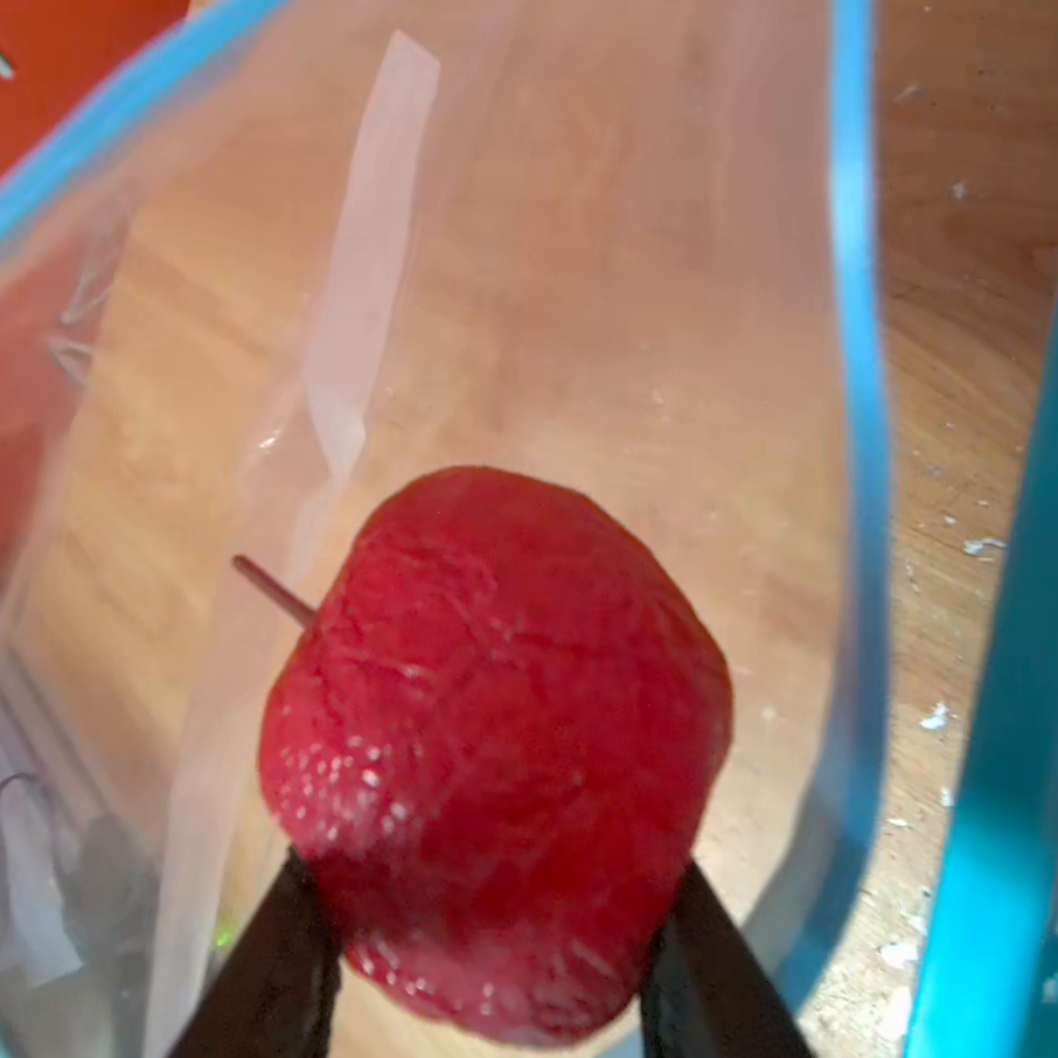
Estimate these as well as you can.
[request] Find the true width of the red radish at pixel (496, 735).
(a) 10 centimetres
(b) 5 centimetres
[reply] (b)
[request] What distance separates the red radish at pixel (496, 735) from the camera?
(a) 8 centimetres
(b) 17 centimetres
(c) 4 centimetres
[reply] (a)
